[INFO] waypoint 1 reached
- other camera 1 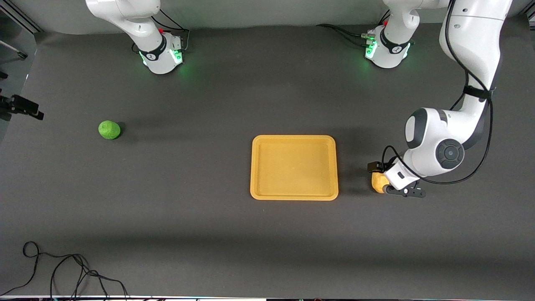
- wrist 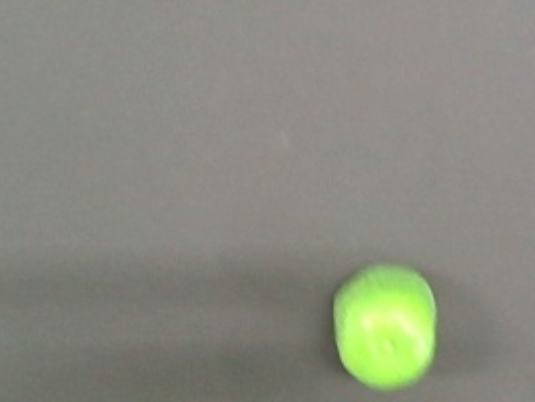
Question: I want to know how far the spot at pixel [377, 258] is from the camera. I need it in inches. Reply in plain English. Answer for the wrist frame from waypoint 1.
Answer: The spot at pixel [377, 258] has a depth from the camera of 21.2 inches.

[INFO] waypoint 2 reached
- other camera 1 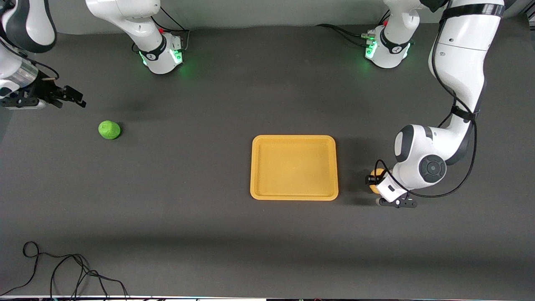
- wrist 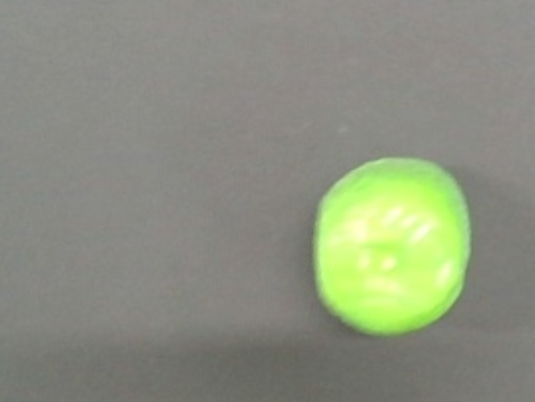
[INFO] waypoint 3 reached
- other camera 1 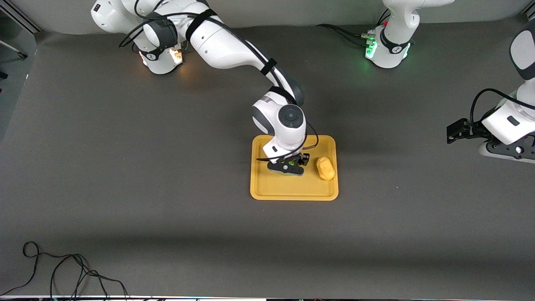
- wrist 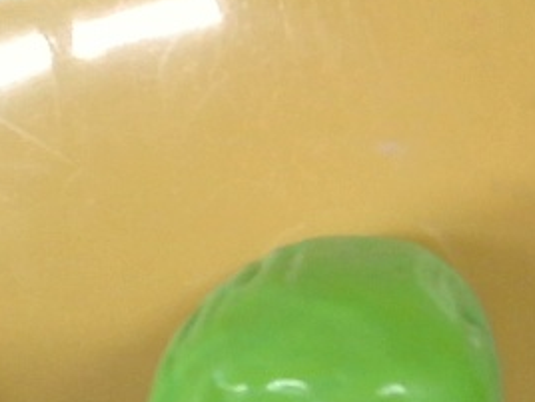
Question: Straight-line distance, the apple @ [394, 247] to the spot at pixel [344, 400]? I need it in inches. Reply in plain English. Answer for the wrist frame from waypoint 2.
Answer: From the apple @ [394, 247] to the spot at pixel [344, 400] it is 4.8 inches.

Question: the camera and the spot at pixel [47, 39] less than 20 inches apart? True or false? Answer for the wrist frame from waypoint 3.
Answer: True.

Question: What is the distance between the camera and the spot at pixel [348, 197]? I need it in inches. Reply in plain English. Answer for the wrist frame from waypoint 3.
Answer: Measured from the camera, the spot at pixel [348, 197] is 7.2 inches away.

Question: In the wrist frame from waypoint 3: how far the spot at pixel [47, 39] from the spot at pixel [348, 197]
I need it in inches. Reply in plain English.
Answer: Measured in 3D, the distance from the spot at pixel [47, 39] to the spot at pixel [348, 197] is 3.2 inches.

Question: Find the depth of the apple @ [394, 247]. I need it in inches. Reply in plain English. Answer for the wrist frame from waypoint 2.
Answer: Seen from the camera, the apple @ [394, 247] lies at a depth of 11.7 inches.

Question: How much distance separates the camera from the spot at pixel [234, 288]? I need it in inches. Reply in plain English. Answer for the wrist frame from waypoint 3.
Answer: The camera sees the spot at pixel [234, 288] at a depth of 5.5 inches.

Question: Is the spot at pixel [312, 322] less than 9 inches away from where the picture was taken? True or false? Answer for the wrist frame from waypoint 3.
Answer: True.

